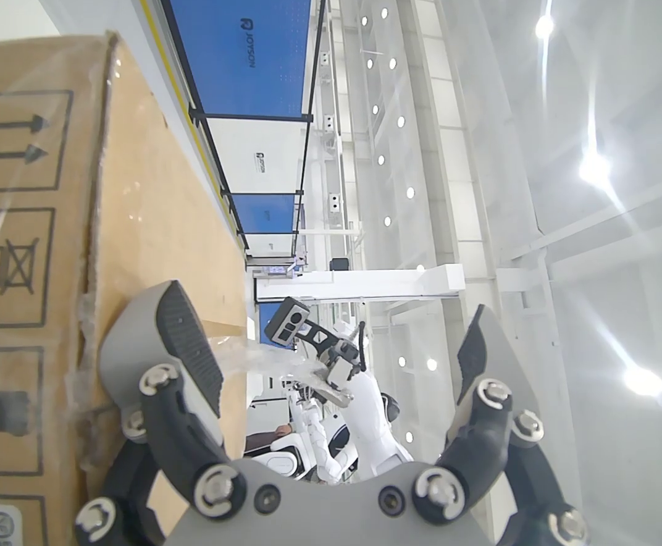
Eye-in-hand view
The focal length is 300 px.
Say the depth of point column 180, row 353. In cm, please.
Its depth is about 8.6 cm.
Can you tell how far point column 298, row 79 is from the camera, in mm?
Its depth is about 2454 mm.
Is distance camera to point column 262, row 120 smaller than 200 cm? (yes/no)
No
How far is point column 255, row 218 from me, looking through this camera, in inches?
Close to 177.6 in.
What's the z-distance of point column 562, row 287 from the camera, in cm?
It's roughly 329.9 cm from the lens.
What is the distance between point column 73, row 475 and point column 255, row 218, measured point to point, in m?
About 4.652 m.
